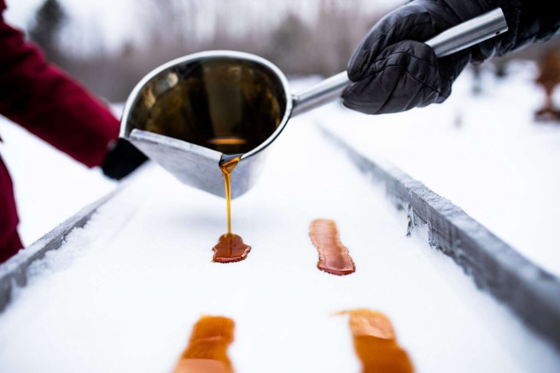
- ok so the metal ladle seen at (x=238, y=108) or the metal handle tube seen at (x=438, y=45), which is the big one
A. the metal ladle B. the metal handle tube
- A.
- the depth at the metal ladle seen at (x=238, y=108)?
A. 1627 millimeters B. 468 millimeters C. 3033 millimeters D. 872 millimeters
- B.
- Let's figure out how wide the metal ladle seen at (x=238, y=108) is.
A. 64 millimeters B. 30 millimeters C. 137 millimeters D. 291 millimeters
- C.
